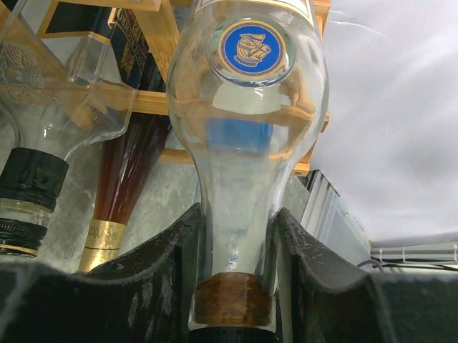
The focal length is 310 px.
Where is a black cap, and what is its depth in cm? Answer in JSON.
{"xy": [6, 236], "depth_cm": 15.0}
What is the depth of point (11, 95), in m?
0.16
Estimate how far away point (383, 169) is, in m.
0.59
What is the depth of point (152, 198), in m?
0.38
